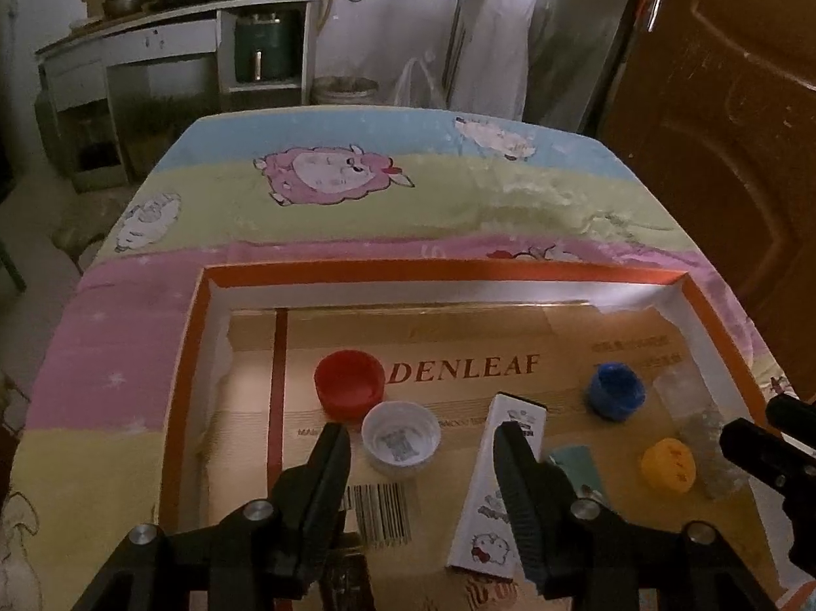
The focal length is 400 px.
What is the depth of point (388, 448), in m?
0.15
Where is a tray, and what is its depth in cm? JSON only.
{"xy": [187, 369], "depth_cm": 14.5}
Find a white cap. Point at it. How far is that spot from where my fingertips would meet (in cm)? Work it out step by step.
Where the fingertips would meet: pixel (423, 433), depth ~ 13.1 cm
White cap: pixel (402, 444), depth ~ 15.3 cm
Ahead = object depth - fingertip depth = 15.3 - 13.1 = 2.2 cm
Right of the fingertips ~ -0.9 cm
Down from the fingertips ~ 1.1 cm
Total distance = sqrt(ahead**2 + right**2 + down**2) = sqrt(2.2**2 + (-0.9)**2 + 1.1**2) = 2.6 cm
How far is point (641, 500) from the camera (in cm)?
15.8
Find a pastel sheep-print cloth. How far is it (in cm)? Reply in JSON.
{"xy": [364, 179], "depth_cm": 30.4}
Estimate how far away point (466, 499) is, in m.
0.14
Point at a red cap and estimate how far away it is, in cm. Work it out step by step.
Pixel: (349, 382)
Edges: (313, 380), (384, 393)
Apparent size = sqrt((384 - 313)**2 + (393 - 380)**2) = 72 px
True size ~ 3.1 cm
Distance from the camera = focal length * true size / apparent size = 400 * 3.1 / 72 = 17.2 cm
